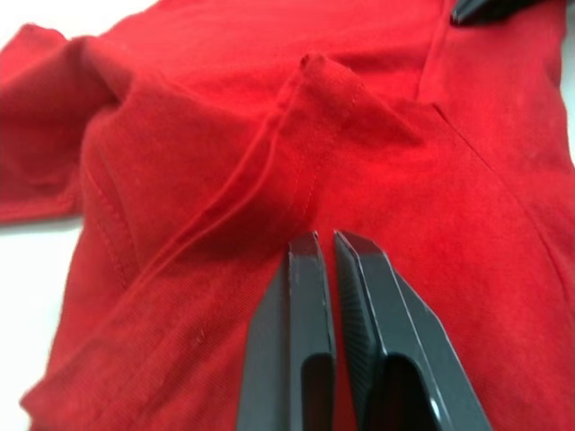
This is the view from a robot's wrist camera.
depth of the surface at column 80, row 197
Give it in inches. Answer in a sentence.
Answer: The image puts the surface at column 80, row 197 at a depth of 5.0 inches.
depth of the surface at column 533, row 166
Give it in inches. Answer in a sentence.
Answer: The image puts the surface at column 533, row 166 at a depth of 4.6 inches.
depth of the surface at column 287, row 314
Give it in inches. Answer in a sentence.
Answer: The image puts the surface at column 287, row 314 at a depth of 2.5 inches.
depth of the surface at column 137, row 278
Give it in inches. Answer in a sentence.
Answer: The image puts the surface at column 137, row 278 at a depth of 3.8 inches.
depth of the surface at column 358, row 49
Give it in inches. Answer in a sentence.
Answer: The image puts the surface at column 358, row 49 at a depth of 5.6 inches.
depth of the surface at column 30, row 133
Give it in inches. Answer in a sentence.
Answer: The image puts the surface at column 30, row 133 at a depth of 5.0 inches.
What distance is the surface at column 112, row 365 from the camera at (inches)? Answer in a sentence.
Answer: The camera sees the surface at column 112, row 365 at a depth of 3.2 inches.
